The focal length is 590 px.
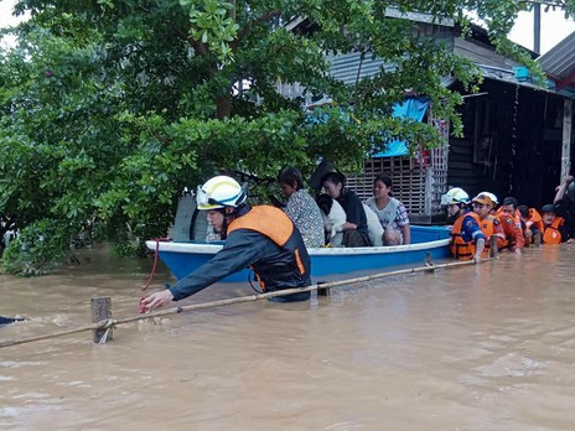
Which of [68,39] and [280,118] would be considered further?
[68,39]

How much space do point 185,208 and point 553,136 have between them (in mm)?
12003

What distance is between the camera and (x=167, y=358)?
3979mm

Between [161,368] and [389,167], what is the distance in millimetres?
10382

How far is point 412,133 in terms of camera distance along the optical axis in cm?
788

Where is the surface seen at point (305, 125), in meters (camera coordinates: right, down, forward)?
(0.23, -1.13, 7.38)

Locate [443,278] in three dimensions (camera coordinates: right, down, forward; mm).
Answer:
(2021, 813, 7623)

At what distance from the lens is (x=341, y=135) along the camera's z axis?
7.59m

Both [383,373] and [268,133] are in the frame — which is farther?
[268,133]

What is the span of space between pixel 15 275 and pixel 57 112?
7.71ft

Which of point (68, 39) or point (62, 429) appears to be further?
point (68, 39)

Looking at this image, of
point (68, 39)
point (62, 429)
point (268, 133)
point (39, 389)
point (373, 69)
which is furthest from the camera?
point (373, 69)

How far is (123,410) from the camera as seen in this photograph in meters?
3.04

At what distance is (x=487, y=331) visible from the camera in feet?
15.0

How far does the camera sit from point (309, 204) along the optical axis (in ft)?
22.5

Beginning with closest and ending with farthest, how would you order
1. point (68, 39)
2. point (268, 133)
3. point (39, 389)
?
point (39, 389) → point (268, 133) → point (68, 39)

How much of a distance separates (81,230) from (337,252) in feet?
12.1

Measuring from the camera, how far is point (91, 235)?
8.60 metres

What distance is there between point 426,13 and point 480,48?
6879 mm

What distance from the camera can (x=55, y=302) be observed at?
622cm

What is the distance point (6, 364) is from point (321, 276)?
4.03 meters

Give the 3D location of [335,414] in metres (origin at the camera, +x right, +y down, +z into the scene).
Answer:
(0.24, 0.98, 2.91)

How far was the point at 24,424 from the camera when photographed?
290 centimetres
